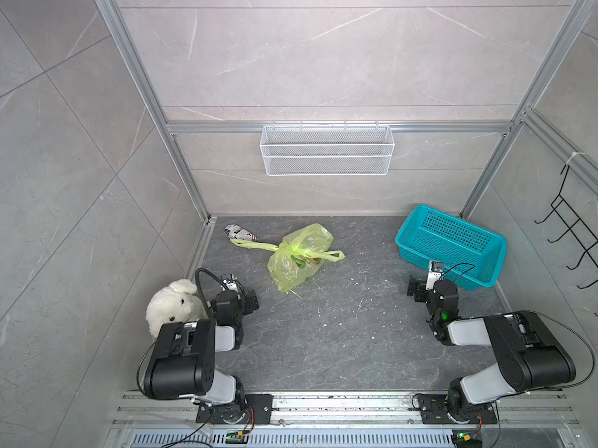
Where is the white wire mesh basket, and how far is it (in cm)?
(360, 153), 90.0 cm
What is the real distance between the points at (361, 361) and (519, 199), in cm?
77.8
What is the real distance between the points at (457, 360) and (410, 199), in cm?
66.1
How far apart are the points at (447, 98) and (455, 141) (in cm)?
17.4
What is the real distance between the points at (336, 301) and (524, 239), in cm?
68.6
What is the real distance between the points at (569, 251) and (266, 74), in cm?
100.8
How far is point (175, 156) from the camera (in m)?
0.996
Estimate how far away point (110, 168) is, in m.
0.722
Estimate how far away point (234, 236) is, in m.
1.117
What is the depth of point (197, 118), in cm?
92.8
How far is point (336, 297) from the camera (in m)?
0.976
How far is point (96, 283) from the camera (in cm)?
68.9
